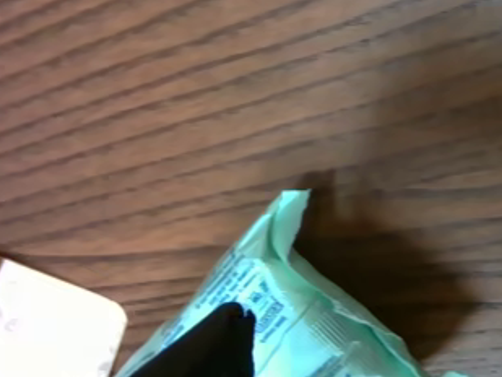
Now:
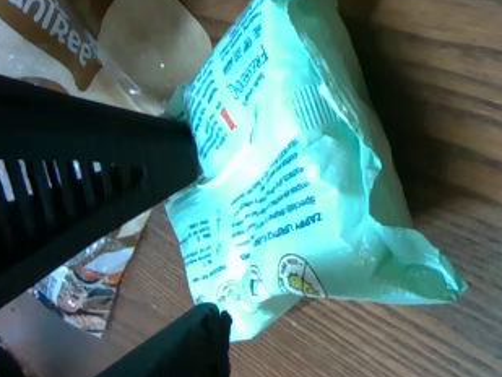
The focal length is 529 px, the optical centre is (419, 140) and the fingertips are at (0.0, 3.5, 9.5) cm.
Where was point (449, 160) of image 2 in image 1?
[417, 316]
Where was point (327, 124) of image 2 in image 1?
[350, 332]
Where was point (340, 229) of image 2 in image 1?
out of view
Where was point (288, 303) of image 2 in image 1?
out of view
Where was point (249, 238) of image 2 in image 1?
out of view
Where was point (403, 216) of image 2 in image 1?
[421, 371]
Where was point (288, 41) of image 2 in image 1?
[296, 285]
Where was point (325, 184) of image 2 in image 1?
[369, 375]
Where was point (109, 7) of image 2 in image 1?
out of view
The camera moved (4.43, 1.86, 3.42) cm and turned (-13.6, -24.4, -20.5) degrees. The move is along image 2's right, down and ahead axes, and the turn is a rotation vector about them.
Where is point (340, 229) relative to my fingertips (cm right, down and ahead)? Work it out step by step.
Same point in image 1: out of view, so can't triangulate
Depth ≈ 10.6 cm
Right of the camera = (x − centre x) × depth ÷ focal length = (340 − 419) × 10.6 ÷ 529 = -1.6 cm
Down from the camera = (y − centre y) × depth ÷ focal length = (229 − 140) × 10.6 ÷ 529 = 1.8 cm
From the fingertips = (right, down, depth) − fingertips = (-1.6, 1.8, 10.6) − (0.0, 3.5, 9.5) = (-1.6, -1.7, 1.1) cm
Would closing now pinch that exact spot? no
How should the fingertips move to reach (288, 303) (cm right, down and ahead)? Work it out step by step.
Same point in image 1: out of view, so can't triangulate
Depth ≈ 13.2 cm
Right of the camera = (x − centre x) × depth ÷ focal length = (288 − 419) × 13.2 ÷ 529 = -3.3 cm
Down from the camera = (y − centre y) × depth ÷ focal length = (303 − 140) × 13.2 ÷ 529 = 4.1 cm
From the fingertips = (right, down, depth) − fingertips = (-3.3, 4.1, 13.2) − (0.0, 3.5, 9.5) = (-3.3, 0.6, 3.7) cm
Would closing now pinch that exact spot? no
